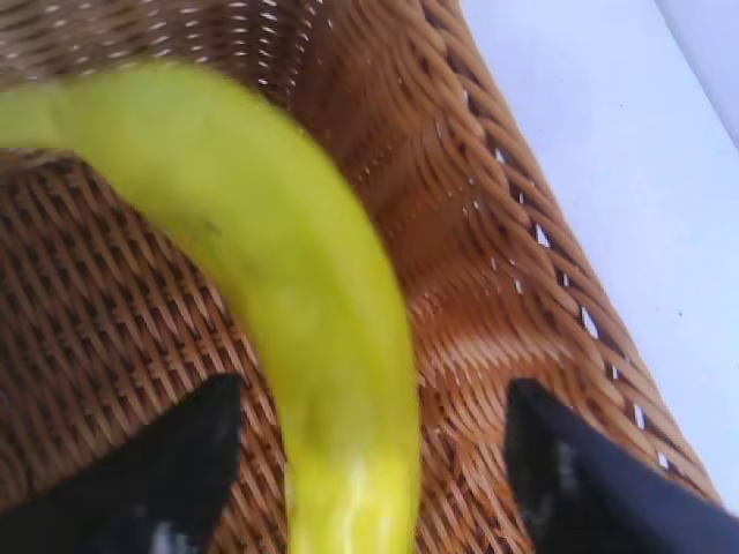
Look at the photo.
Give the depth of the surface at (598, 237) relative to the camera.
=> 242 mm
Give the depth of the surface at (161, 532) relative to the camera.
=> 81 mm
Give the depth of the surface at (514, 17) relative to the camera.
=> 242 mm
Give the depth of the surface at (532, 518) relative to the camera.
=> 105 mm
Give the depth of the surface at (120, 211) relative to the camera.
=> 187 mm
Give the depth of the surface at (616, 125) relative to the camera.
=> 251 mm
